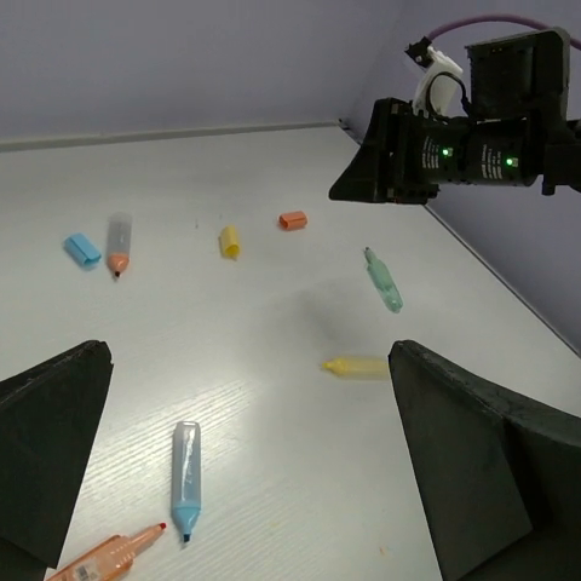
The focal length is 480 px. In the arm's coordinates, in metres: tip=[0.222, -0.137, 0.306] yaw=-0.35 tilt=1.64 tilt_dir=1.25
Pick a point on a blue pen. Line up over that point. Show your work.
Blue pen: at (187, 466)
Spot straight below the gripper: (136, 575)
Error right in the image ≈ 0.027 m
Error up in the image ≈ 0.086 m
Image right, in the arm's axes = (cos(yaw), sin(yaw)) = (cos(-0.35), sin(-0.35)) = (0.939, -0.343)
Image up, in the arm's axes = (-sin(yaw), cos(yaw)) = (0.343, 0.939)
Move = error right * image right + error up * image up = 0.027 * (0.939, -0.343) + 0.086 * (0.343, 0.939) = (0.055, 0.071) m
Target = tip + move = (0.222, -0.137) + (0.055, 0.071) = (0.277, -0.066) m
Length of the move = sqrt(0.055^2 + 0.071^2) = 0.090 m
Lined up before the move (within 0.02 m)? 0.090 >= 0.02, so no
